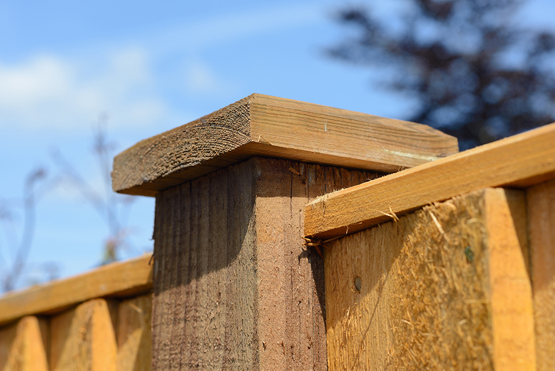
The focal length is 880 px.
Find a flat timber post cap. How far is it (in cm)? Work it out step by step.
Position in the image: (278, 142)
Edge pixels: (114, 159), (454, 137)
Span in pixels = sqrt((454 - 114)**2 + (159 - 137)**2) = 341 px
Real span ~ 18.3 cm
Depth = focal length * real span / span in pixels = 880 * 18.3 / 341 = 47.2 cm
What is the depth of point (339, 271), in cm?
45.1
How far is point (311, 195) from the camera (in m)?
0.470
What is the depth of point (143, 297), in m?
0.573
